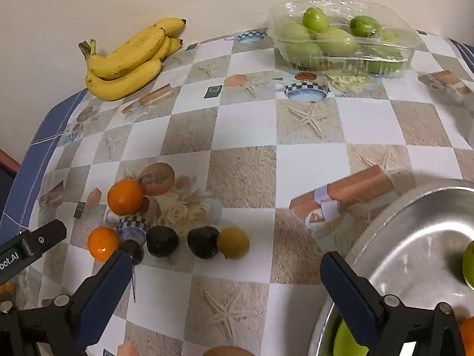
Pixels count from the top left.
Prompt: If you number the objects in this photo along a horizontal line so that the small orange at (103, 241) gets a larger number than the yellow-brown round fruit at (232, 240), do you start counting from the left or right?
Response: Right

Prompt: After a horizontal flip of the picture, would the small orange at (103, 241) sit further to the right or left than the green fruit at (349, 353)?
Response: Right

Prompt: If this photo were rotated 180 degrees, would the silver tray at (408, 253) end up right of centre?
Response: No

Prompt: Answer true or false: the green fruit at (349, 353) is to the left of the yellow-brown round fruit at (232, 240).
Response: False

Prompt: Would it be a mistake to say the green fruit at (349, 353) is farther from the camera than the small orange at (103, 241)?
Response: Yes

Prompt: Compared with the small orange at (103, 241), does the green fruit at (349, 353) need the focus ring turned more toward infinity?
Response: No

